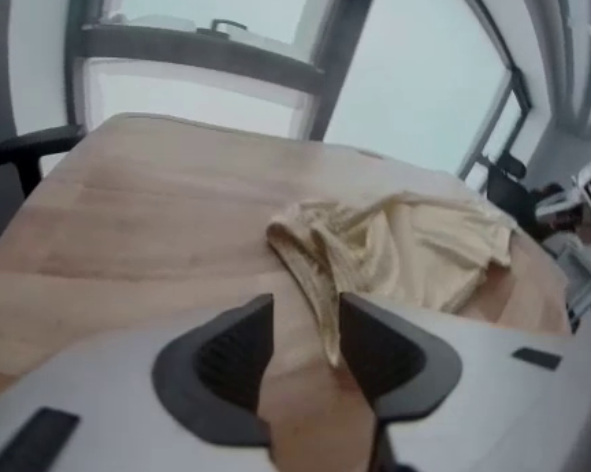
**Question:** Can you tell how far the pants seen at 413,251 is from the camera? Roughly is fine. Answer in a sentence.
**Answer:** In camera coordinates, the pants seen at 413,251 has a depth of 23 centimetres.

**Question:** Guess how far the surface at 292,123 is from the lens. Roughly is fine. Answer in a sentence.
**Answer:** From the lens, the surface at 292,123 is about 77 centimetres away.

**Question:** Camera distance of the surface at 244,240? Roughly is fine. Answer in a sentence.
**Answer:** From the viewpoint of this photo, the surface at 244,240 is 20 centimetres away.

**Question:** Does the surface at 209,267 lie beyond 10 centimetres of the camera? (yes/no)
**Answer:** Yes

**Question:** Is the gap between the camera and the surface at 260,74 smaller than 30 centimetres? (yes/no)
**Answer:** No

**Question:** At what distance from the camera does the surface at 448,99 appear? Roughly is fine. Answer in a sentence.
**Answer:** The camera sees the surface at 448,99 at a depth of 94 centimetres.

